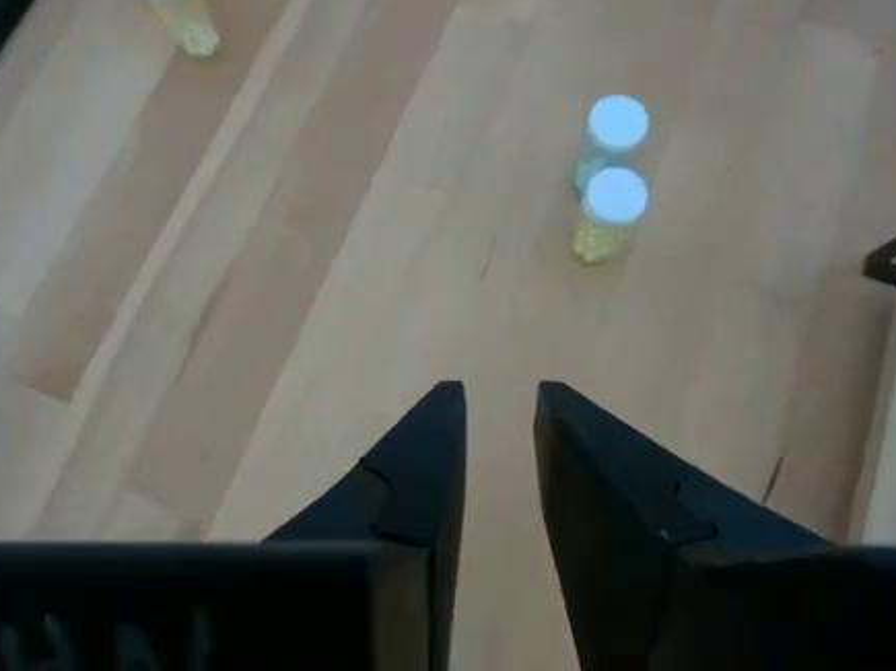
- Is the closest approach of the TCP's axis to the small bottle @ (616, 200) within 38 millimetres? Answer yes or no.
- No.
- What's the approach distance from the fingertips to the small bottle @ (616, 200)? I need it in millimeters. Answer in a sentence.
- The approach depth from the fingertips to the small bottle @ (616, 200) is about 191 millimetres.
